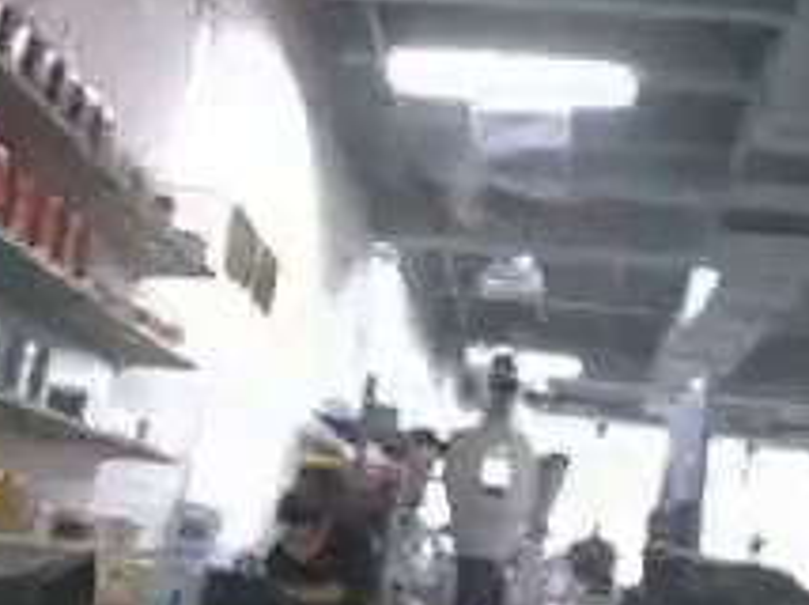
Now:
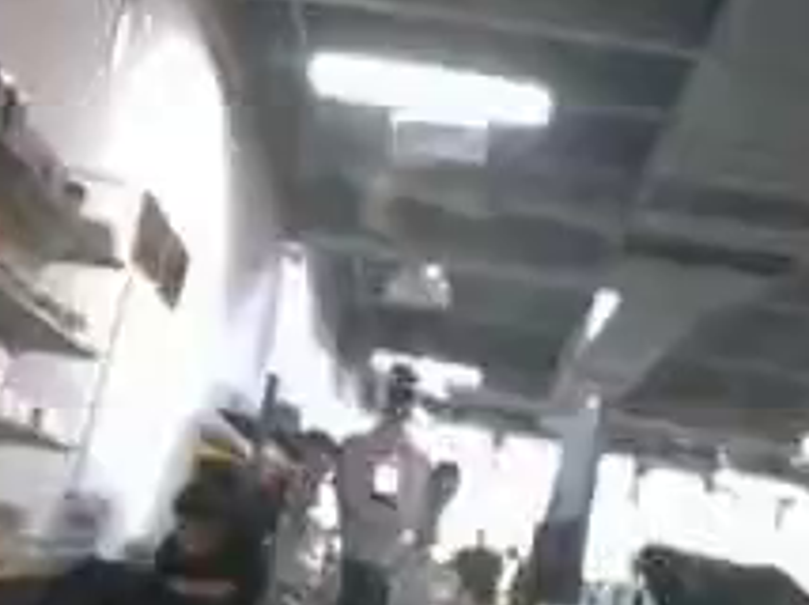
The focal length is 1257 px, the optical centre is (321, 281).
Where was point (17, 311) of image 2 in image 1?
[116, 327]
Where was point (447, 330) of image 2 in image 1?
[544, 320]
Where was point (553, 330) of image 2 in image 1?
[652, 313]
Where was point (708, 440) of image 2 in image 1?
out of view
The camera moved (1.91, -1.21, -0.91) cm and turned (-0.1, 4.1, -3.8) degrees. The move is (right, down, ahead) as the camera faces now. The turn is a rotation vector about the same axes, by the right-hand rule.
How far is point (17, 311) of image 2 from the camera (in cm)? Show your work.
Same point in image 1: (116, 327)
Lens distortion: small
With the camera's turn undone = (116, 327) rotated by (0.1, -4.1, 3.8) degrees = (20, 309)
Parallax in x = 20 - 17 = 3 px, too small to triangulate
Depth: about 360.6 cm
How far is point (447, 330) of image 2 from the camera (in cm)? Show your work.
Same point in image 1: (544, 320)
Lens distortion: small
With the camera's turn undone = (544, 320) rotated by (0.1, -4.1, 3.8) degrees = (449, 329)
Parallax in x = 449 - 447 = 2 px, too small to triangulate
Depth: about 875.7 cm
